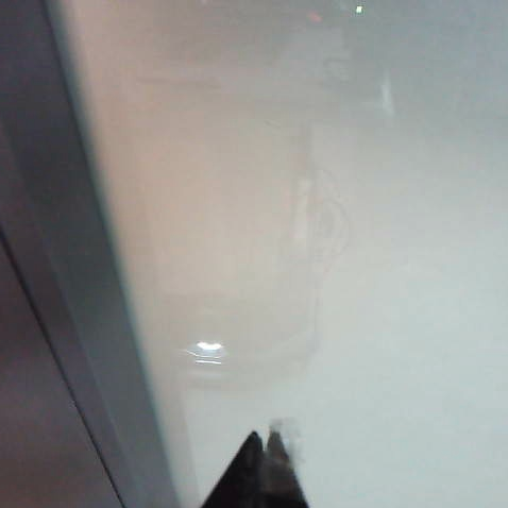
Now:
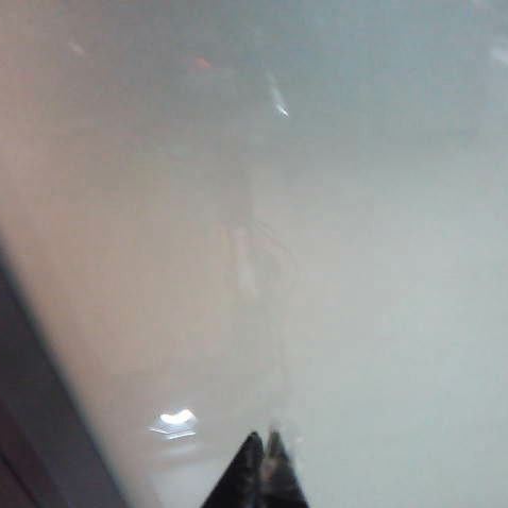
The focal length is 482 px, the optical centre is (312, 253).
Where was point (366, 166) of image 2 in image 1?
[478, 301]
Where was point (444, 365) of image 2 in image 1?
[487, 460]
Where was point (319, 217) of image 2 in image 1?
[417, 327]
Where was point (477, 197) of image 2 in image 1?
out of view
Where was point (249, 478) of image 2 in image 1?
on the gripper
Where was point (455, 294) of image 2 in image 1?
out of view
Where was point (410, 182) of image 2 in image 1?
out of view
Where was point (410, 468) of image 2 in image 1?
out of view
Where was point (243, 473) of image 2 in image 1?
on the gripper
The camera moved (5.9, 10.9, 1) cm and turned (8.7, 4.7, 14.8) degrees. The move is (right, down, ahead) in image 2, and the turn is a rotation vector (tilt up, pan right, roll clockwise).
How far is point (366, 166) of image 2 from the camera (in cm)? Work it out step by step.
In image 1: (478, 301)
Lens distortion: small
Without the rotation = (478, 301) rotated by (-8.7, -4.7, -14.8) degrees = (454, 334)
Disparity in y = 334 - 166 = 168 px
Pixels from centre = 334 - 253 = 81 px
Depth = (focal length × move down - pixels from centre × move ahead) / disparity = (482 × 10.9 - 81 × 1) / 168 = (5253.8 - 81) / 168 = 5172.8 / 168 = 30.8 cm
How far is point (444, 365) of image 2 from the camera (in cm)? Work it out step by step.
In image 1: (487, 460)
Lens distortion: small
Without the rotation = (487, 460) rotated by (-8.7, -4.7, -14.8) degrees = (513, 494)
Disparity in y = 494 - 365 = 129 px
Pixels from centre = 494 - 253 = 241 px
Depth = (focal length × move down - pixels from centre × move ahead) / disparity = (482 × 10.9 - 241 × 1) / 129 = (5253.8 - 241) / 129 = 5012.8 / 129 = 38.9 cm
